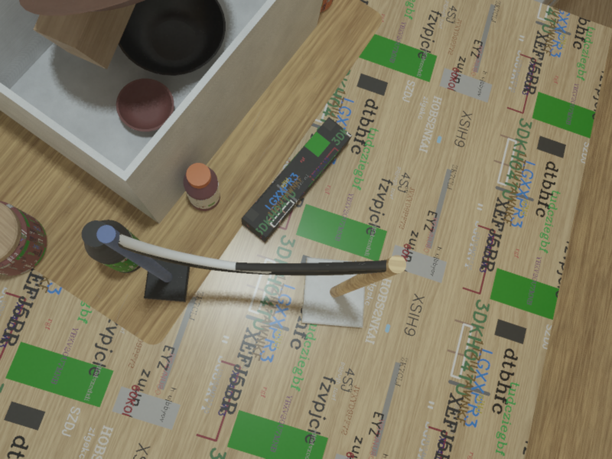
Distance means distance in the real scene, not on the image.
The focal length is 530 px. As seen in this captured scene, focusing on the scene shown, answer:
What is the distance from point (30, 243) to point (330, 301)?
402mm

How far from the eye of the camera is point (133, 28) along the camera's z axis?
78.9 centimetres

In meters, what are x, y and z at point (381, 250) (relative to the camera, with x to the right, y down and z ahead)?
(0.112, 0.031, 0.789)

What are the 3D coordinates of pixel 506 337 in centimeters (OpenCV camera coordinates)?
(29.8, 16.0, 78.5)

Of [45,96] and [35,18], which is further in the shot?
[45,96]

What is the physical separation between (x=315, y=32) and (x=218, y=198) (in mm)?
317

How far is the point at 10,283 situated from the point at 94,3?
39.2 centimetres

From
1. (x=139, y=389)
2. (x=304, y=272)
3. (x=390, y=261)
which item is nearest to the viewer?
(x=390, y=261)

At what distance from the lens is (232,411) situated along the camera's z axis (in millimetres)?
722

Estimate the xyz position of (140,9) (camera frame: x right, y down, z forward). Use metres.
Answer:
(-0.248, -0.329, 0.792)

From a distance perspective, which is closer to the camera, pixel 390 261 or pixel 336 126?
pixel 390 261

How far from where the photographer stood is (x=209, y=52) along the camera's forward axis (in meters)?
0.792

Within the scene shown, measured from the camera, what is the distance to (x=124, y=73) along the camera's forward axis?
0.792 metres

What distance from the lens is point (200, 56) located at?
799mm

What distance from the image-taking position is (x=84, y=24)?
26.15 inches

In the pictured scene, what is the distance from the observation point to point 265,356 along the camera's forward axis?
2.431 feet

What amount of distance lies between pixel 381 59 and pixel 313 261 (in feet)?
1.144

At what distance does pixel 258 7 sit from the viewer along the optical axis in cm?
83.8

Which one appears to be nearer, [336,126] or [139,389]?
[139,389]

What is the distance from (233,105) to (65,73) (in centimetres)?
27.3

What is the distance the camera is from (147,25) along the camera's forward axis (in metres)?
0.804

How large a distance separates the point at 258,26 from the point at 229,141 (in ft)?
0.724

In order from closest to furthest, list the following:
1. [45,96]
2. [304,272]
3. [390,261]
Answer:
1. [390,261]
2. [304,272]
3. [45,96]
